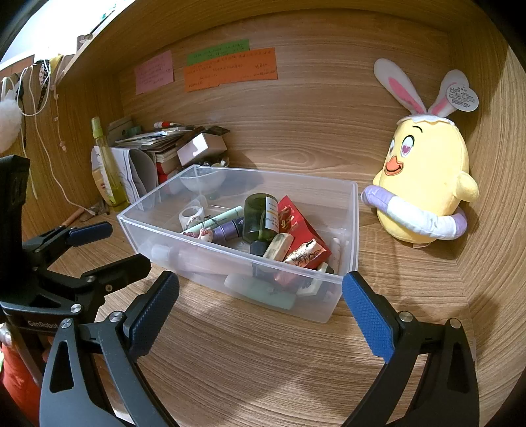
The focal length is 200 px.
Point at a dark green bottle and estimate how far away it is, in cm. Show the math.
Pixel: (262, 226)
Edge pixels: (244, 218), (277, 218)
Size in the image = 277 − 244 = 33 px
True size ≈ 3.7 cm
Depth = focal length × true size / size in the image = 200 × 3.7 / 33 = 22.4 cm
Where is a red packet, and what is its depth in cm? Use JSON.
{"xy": [309, 251], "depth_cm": 17.6}
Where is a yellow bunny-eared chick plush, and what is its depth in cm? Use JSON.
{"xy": [417, 191], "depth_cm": 17.3}
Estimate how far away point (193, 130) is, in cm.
34.9
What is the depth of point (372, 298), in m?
0.07
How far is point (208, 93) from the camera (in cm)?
35.3
